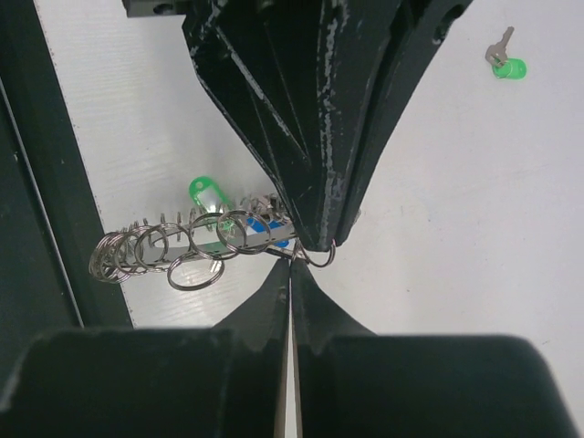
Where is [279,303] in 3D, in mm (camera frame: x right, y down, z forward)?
(-4, 21, 95)

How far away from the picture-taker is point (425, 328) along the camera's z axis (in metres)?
0.387

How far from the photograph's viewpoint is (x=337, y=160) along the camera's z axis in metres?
0.099

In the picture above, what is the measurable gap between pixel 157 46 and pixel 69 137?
9.5 centimetres

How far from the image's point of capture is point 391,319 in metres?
0.369

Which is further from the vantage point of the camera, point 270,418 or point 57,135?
point 57,135

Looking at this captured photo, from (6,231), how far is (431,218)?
1.214 feet

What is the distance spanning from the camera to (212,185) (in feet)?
0.947

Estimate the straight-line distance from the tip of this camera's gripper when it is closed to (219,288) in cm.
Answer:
17.0

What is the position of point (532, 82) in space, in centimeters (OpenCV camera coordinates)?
(27.9, -16.5, 41.1)

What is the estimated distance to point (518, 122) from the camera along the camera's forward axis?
16.07 inches

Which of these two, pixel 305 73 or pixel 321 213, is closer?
pixel 305 73

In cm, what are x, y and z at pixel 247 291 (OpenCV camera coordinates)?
(-4.0, 5.9, 31.3)

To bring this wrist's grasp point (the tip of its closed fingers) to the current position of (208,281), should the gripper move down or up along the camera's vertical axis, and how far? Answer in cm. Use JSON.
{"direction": "down", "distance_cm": 3.0}

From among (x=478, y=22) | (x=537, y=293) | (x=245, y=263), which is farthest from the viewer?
(x=537, y=293)

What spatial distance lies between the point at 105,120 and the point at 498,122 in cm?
39.7

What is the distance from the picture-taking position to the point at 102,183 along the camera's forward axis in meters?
0.266

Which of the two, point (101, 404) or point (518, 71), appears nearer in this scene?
point (101, 404)

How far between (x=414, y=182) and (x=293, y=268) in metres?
0.273

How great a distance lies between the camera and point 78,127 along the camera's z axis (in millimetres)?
258

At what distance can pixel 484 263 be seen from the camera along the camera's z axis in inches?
16.08

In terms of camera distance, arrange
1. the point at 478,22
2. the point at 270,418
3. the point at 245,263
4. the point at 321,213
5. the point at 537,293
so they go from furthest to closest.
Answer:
the point at 537,293 > the point at 478,22 > the point at 245,263 > the point at 321,213 > the point at 270,418

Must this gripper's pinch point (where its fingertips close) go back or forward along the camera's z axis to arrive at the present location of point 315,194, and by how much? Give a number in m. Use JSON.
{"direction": "back", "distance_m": 0.036}

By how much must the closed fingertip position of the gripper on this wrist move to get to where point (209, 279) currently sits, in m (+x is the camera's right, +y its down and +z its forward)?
(-0.069, 0.029, 0.150)

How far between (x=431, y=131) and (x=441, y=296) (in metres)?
0.177

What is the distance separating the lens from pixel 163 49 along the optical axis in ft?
0.895

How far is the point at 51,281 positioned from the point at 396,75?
0.906 feet
